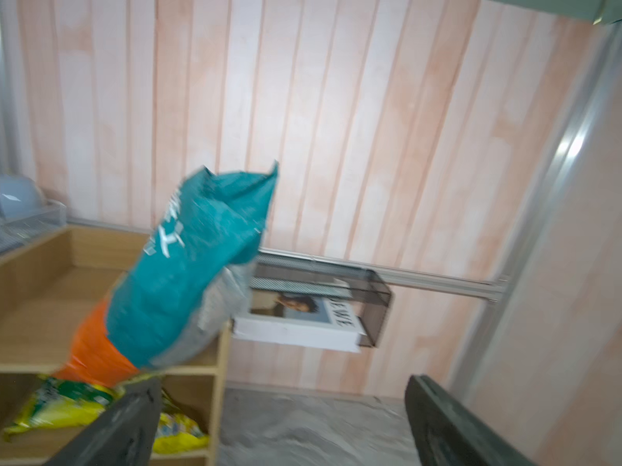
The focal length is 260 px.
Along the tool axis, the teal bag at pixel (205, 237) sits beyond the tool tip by 12.1 cm.
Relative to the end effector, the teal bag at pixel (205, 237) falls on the left.
